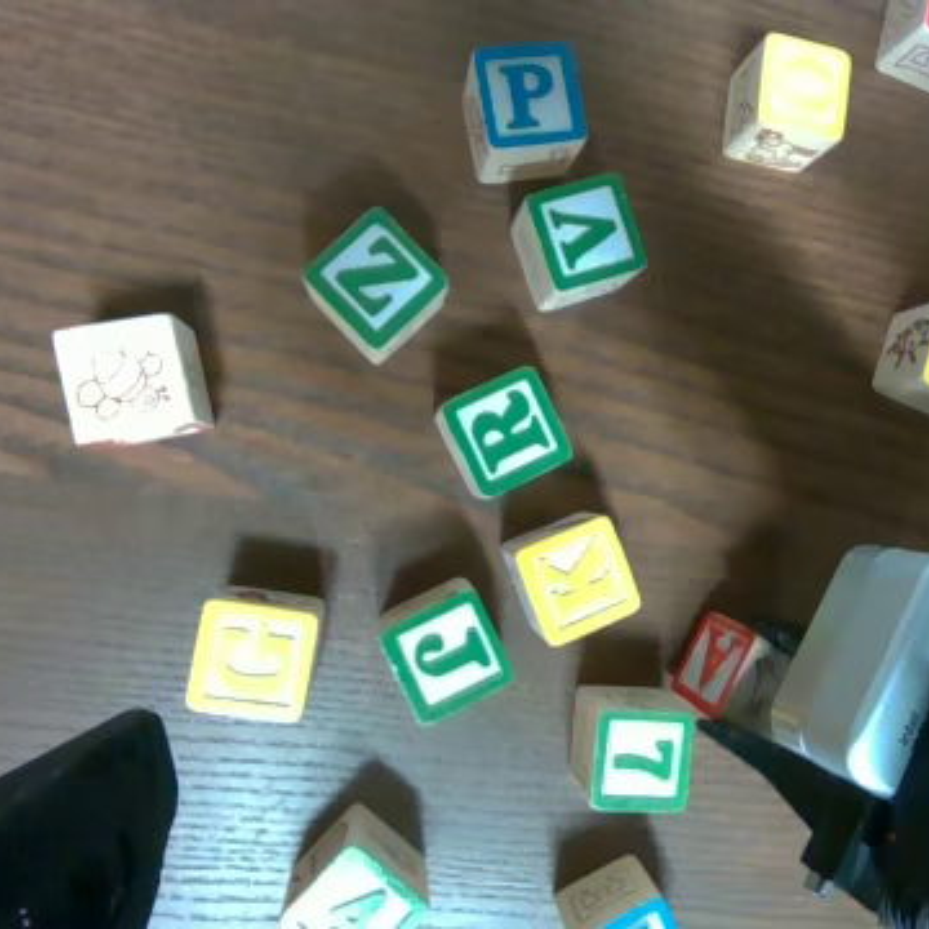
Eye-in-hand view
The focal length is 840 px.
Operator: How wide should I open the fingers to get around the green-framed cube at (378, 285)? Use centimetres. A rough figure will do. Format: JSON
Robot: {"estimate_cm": 3}
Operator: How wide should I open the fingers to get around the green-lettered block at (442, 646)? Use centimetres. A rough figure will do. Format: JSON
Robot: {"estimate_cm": 3}
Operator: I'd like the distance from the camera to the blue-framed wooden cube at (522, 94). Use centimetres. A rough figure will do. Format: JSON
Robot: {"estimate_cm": 24}
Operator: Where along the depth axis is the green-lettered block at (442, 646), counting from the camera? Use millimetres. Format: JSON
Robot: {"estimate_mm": 235}
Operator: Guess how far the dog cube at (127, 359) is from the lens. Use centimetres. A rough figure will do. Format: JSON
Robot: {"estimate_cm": 22}
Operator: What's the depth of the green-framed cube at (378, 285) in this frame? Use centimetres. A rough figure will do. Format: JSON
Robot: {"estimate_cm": 23}
